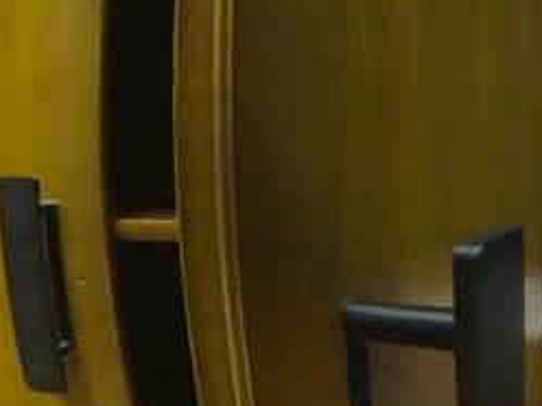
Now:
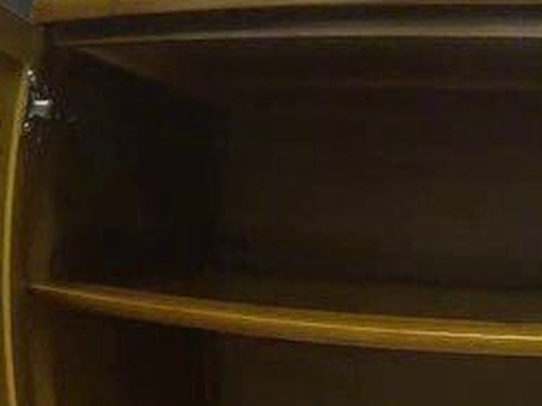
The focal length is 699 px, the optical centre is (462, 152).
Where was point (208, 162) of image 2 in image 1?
hidden
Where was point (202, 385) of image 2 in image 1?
hidden
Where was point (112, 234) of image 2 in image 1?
out of view
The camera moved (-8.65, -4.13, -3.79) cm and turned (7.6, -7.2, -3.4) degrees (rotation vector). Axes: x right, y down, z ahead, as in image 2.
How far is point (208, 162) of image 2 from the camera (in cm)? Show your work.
Same point in image 1: hidden, so can't triangulate
Estimated depth: about 84.4 cm
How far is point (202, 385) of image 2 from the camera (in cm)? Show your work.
Same point in image 1: hidden, so can't triangulate
Estimated depth: about 83.1 cm
